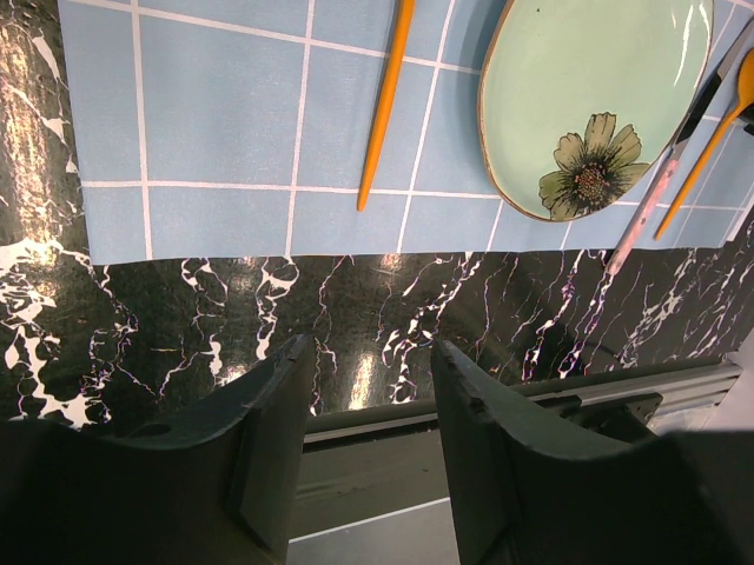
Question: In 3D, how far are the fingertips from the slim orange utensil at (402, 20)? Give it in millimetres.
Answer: Looks like 196 millimetres.

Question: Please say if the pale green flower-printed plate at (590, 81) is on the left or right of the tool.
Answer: From what I can see, right.

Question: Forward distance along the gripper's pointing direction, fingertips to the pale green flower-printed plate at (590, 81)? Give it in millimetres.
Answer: The pale green flower-printed plate at (590, 81): 240 millimetres.

